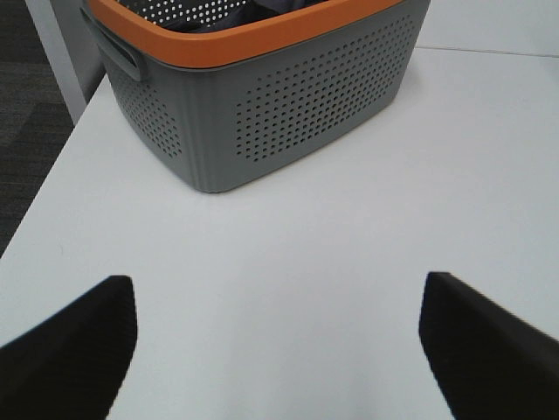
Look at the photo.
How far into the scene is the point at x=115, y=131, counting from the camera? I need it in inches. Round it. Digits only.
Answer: 21
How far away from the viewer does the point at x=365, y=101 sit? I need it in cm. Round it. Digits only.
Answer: 53
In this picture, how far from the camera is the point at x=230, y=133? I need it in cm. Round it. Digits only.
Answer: 40
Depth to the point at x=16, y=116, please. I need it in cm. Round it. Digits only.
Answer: 154
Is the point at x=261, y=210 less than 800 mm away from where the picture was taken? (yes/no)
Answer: Yes.
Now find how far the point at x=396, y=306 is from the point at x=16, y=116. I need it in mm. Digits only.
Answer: 1591
